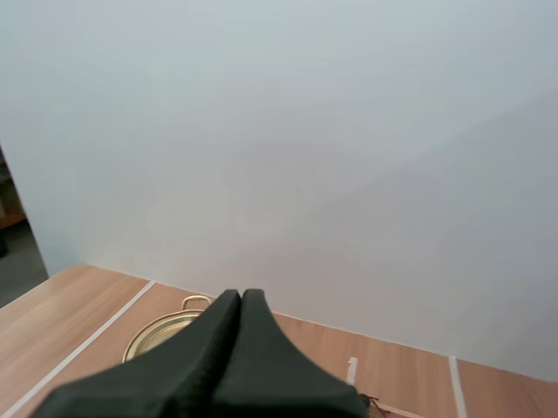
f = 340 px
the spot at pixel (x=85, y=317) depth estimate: 0.609 m.
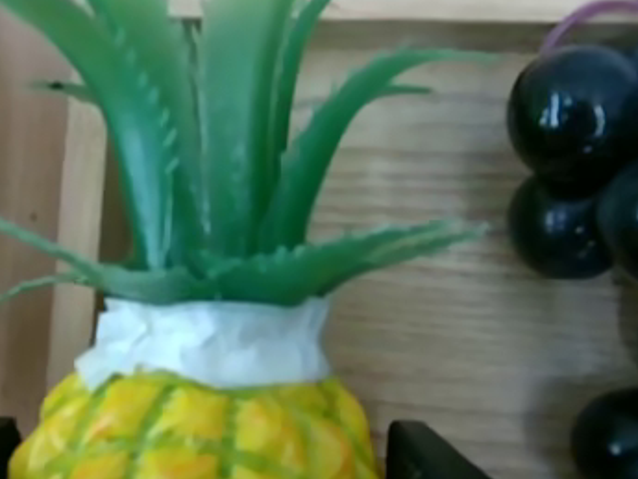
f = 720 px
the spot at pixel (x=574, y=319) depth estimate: 0.135 m.
